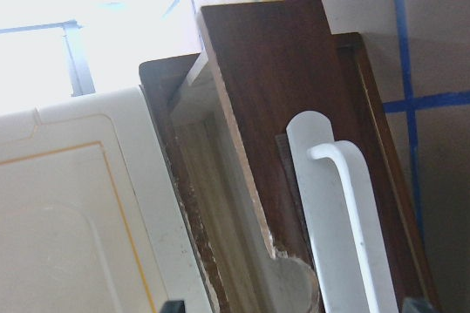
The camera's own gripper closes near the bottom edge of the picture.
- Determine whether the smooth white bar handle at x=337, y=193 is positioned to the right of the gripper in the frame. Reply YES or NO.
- YES
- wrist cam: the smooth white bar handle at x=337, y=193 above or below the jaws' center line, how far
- up: 3.2 centimeters
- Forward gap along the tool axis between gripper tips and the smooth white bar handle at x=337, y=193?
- 7.4 centimeters
